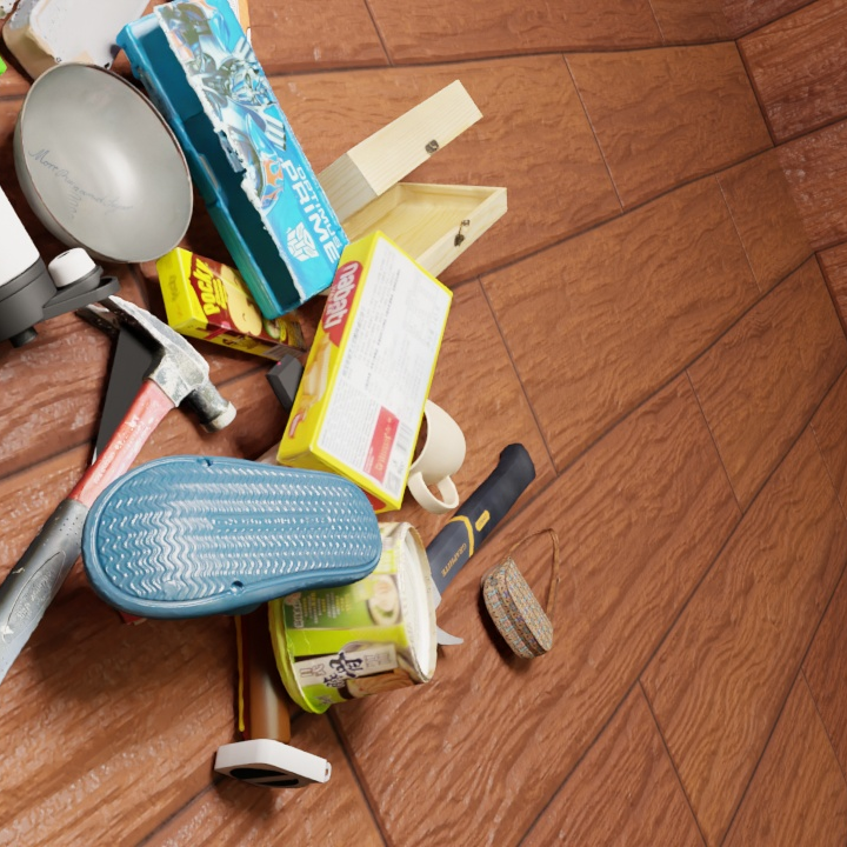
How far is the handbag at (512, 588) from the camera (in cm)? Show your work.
Edges: (526, 536), (525, 659)
True size ≈ 12.6 cm
Size in pixels = sqrt((526 - 525)^2 + (659 - 536)^2) = 123 px
Focal length ≈ 1080 px
Depth = focal length * true size / size in pixels = 1080 * 12.6 / 123 = 110.6 cm
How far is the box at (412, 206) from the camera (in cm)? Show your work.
Edges: (334, 209), (481, 112)
True size ≈ 16.3 cm
Size in pixels = sqrt((481 - 334)^2 + (209 - 112)^2) = 176 px
Depth = focal length * true size / size in pixels = 1080 * 16.3 / 176 = 100.0 cm
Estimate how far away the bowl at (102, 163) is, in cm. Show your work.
Edges: (102, 67), (103, 260)
True size ≈ 13.8 cm
Size in pixels = sqrt((103 - 102)^2 + (260 - 67)^2) = 193 px
Depth = focal length * true size / size in pixels = 1080 * 13.8 / 193 = 77.2 cm
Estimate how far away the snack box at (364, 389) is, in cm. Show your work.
Edges: (382, 232), (307, 468)
True size ≈ 18.7 cm
Size in pixels = sqrt((382 - 307)^2 + (468 - 232)^2) = 248 px
Depth = focal length * true size / size in pixels = 1080 * 18.7 / 248 = 81.4 cm
